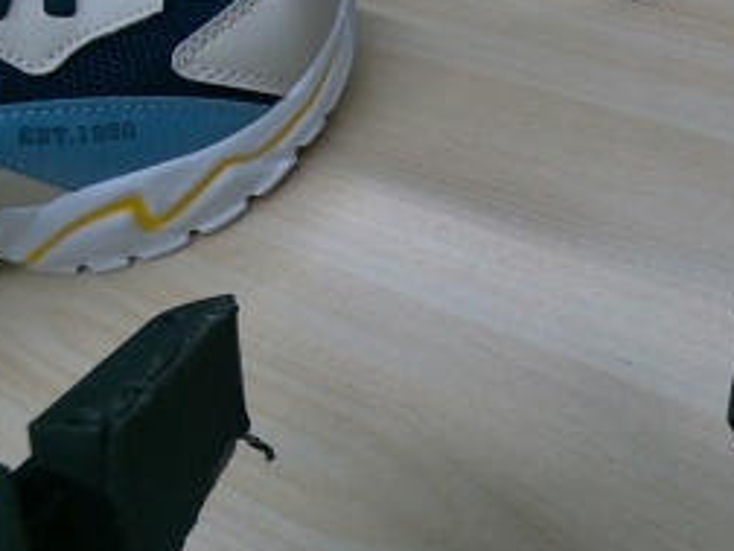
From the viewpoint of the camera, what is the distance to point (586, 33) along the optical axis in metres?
0.203

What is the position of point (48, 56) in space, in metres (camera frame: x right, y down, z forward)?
(-0.073, -0.050, 0.154)

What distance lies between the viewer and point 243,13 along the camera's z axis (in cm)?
16.7

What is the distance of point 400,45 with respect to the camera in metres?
0.214

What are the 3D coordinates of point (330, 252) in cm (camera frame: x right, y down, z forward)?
(-1.0, -0.6, 17.9)

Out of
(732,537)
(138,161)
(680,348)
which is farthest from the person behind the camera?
(138,161)

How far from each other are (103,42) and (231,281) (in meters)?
0.066

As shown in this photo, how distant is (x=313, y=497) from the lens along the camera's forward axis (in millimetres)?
146

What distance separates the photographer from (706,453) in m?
0.134

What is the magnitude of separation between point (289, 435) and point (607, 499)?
75mm

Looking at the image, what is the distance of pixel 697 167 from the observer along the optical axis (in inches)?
6.71

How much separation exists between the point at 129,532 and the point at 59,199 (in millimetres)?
123

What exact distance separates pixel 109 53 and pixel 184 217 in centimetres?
4.5

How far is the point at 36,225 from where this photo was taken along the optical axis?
0.174 metres

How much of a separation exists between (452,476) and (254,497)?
0.046 meters

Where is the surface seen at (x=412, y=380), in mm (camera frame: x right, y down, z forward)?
(11, 26, 155)

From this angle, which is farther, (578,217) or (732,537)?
(578,217)

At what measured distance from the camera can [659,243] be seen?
16.1 centimetres

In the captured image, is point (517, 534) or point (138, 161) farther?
point (138, 161)

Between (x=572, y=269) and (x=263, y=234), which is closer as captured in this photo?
(x=572, y=269)

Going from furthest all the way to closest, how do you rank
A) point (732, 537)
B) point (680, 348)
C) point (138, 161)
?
point (138, 161)
point (680, 348)
point (732, 537)

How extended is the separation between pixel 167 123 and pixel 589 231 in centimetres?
11.3

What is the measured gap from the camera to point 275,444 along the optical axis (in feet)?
0.506
